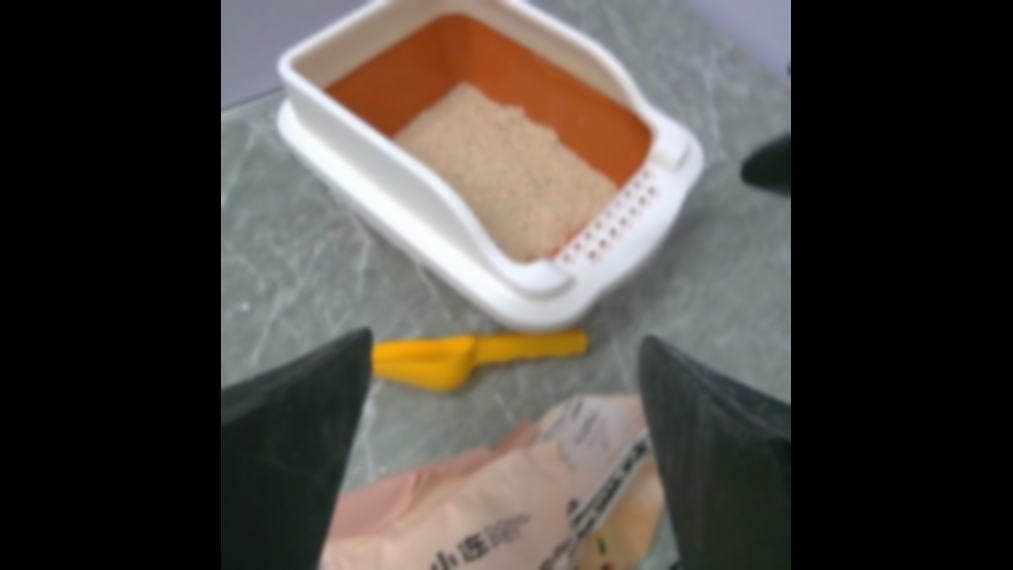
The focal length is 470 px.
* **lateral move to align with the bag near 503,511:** left: 6 millimeters
